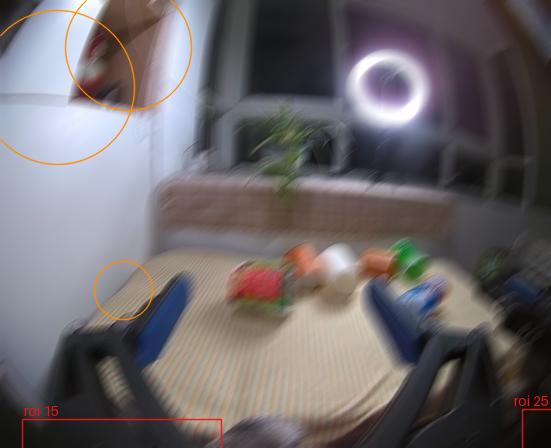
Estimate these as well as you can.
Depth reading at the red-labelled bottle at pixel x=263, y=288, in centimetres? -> 31.2
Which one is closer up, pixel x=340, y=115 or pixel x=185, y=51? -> pixel x=185, y=51
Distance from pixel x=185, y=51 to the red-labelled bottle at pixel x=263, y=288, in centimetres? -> 81.6
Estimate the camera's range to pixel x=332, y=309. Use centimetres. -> 35.3
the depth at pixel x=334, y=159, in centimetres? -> 128.4
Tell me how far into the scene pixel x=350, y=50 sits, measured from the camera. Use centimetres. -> 102.9
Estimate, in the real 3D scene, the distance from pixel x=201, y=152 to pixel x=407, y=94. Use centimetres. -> 85.4
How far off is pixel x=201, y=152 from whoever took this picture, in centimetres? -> 87.3
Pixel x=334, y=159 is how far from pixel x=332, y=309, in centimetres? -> 110.8
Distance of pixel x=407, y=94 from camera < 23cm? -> Nope
